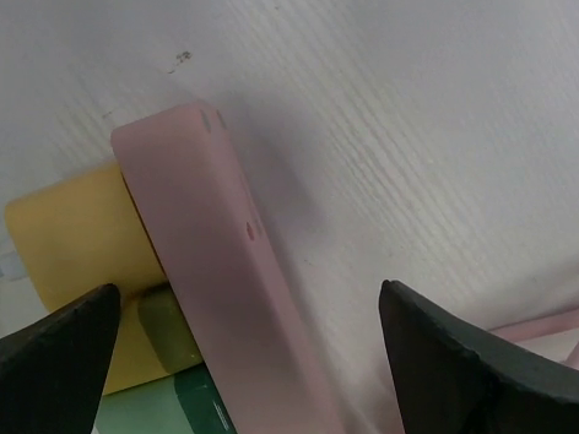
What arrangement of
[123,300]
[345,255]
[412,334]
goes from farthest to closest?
[345,255] → [123,300] → [412,334]

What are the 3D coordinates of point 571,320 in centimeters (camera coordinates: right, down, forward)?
(12.0, 4.4, 20.6)

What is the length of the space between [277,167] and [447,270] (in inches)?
3.25

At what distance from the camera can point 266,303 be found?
14.1 centimetres

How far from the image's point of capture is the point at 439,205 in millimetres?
191

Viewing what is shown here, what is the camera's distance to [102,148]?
17.5cm

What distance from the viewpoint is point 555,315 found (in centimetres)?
20.8

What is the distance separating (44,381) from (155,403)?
0.056 metres

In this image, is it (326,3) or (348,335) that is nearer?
(326,3)

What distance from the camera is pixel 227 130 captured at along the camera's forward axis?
17.6cm

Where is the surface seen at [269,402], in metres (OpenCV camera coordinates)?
(-0.006, 0.057, 0.148)

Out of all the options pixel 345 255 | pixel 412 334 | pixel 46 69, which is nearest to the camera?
pixel 412 334

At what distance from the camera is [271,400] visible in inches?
5.83

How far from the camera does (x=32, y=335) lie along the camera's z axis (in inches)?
3.92

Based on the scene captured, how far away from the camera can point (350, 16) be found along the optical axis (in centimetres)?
16.9

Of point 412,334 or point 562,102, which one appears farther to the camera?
point 562,102

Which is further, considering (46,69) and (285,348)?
(46,69)

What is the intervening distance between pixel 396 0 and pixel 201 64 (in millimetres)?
73

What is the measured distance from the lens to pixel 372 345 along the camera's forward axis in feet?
0.679

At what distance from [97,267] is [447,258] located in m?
0.135

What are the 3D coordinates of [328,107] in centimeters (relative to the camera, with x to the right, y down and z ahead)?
(1.4, -4.1, 17.7)
